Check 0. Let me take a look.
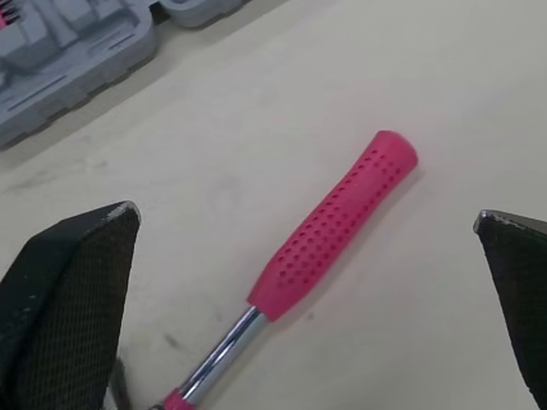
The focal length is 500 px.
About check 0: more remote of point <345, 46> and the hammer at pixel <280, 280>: point <345, 46>
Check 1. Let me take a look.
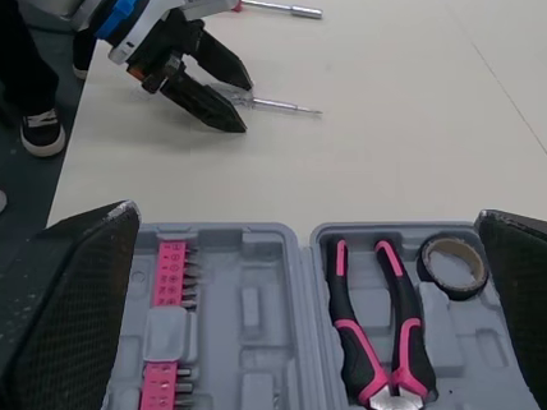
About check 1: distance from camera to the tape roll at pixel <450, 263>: 31.8 centimeters
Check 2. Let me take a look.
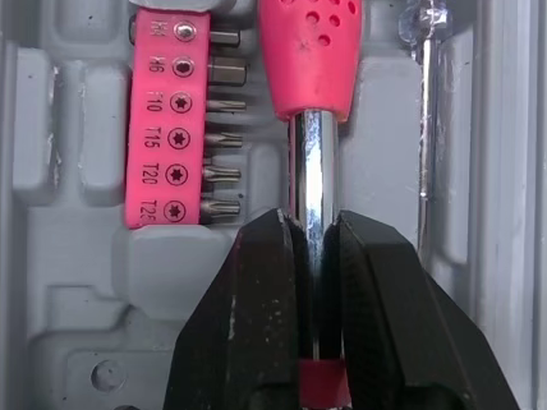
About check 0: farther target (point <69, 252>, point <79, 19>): point <79, 19>
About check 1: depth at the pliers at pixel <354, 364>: 26.5 centimeters
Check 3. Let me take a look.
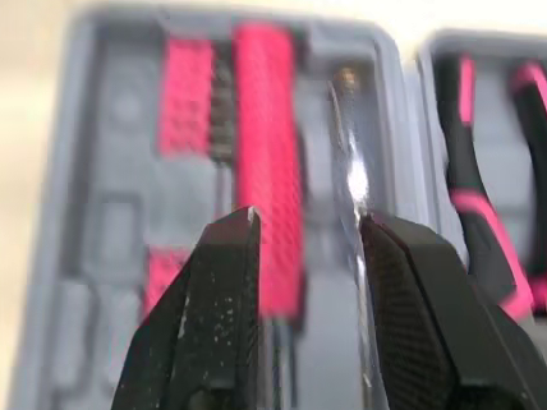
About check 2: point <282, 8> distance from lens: 10.1 centimeters
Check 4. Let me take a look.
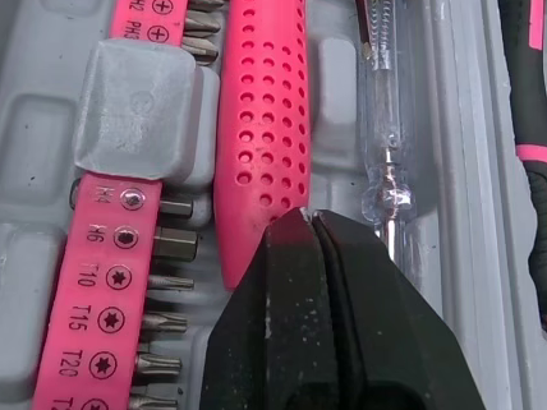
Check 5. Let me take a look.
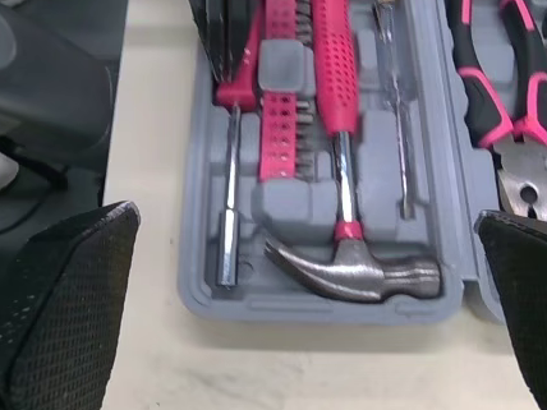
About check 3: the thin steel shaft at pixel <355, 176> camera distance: 17.7 centimeters
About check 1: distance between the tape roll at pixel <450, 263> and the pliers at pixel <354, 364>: 9.9 centimeters
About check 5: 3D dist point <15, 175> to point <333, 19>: 87.5 centimeters
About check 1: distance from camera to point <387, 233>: 32.4 centimeters
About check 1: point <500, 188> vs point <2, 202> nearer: point <500, 188>
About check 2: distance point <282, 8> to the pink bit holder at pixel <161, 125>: 3.6 centimeters
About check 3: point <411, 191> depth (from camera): 17.0 centimeters
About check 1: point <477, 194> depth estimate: 37.7 centimeters
